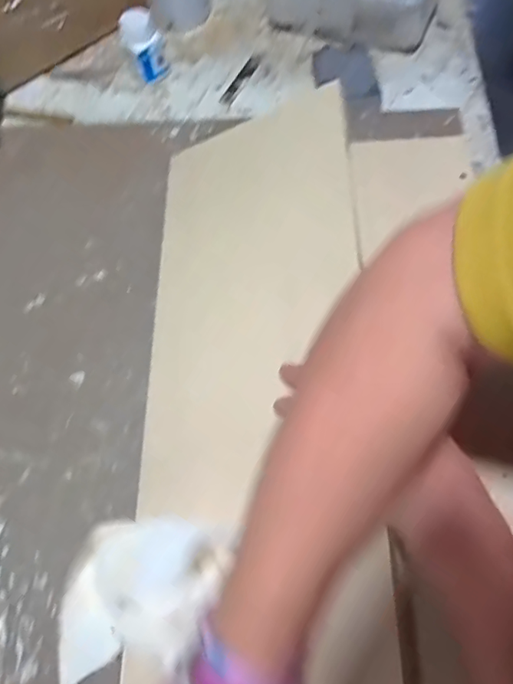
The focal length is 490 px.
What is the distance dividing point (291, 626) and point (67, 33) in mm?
751

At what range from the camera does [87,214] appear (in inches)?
21.10

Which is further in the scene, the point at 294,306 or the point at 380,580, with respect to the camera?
the point at 294,306

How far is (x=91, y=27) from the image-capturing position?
69.1 cm

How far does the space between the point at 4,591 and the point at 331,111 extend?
490 mm

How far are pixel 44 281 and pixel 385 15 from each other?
522 millimetres

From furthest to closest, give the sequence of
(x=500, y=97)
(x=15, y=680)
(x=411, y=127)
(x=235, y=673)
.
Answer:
(x=500, y=97), (x=411, y=127), (x=15, y=680), (x=235, y=673)

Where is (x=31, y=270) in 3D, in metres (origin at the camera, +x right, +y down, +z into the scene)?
(-0.229, -0.073, 0.512)

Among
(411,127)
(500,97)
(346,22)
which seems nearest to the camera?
(411,127)

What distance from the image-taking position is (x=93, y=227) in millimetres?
532

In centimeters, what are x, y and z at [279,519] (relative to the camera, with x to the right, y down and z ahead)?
(1.1, 8.5, 23.4)

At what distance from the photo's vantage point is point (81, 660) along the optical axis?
35.1cm

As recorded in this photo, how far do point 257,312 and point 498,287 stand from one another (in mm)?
253

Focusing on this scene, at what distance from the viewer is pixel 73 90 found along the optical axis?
68.0 centimetres

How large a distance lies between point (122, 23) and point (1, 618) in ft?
2.13

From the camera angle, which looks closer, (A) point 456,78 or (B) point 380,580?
(B) point 380,580

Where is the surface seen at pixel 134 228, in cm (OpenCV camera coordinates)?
(-12.8, -11.9, 52.9)

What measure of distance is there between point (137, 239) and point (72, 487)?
0.26 metres

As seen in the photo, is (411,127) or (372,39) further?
(372,39)

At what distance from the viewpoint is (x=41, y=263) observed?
516mm

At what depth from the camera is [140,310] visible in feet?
1.58

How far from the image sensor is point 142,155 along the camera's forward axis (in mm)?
579

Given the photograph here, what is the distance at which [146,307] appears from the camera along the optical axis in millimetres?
482
